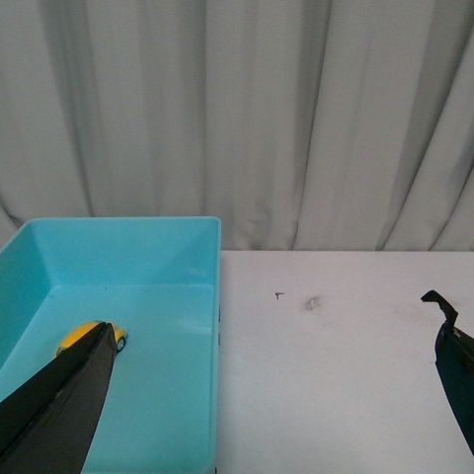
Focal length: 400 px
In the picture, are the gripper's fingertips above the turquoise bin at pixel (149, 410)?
yes
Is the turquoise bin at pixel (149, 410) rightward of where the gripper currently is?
no
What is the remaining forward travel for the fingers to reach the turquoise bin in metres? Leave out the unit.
0.164
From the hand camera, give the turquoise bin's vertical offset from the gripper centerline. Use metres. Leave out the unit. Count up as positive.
-0.253
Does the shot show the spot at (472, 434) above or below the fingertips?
below
